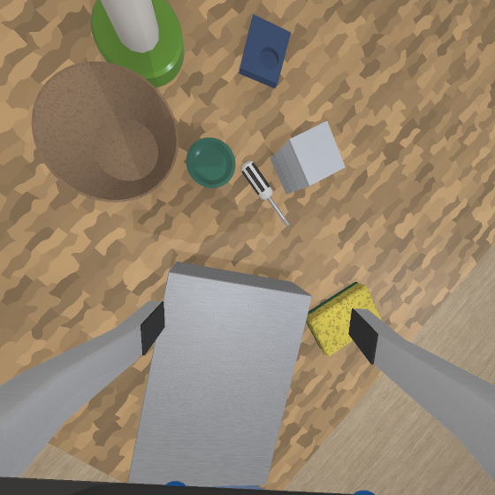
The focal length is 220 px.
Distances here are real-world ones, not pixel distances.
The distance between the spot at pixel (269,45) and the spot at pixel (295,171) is 161 mm.
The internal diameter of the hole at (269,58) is 24 mm.
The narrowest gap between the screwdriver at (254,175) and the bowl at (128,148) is 79 mm.
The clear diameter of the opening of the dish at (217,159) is 51 mm.
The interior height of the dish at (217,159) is 7 mm.
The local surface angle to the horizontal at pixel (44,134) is 60°.
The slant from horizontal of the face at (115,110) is 59°.
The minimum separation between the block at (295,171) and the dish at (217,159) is 48 mm.
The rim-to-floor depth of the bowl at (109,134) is 45 mm.
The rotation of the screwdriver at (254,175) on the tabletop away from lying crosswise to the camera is 53°.
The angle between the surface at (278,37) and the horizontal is 0°.
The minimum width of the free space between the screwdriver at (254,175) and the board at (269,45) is 98 mm.
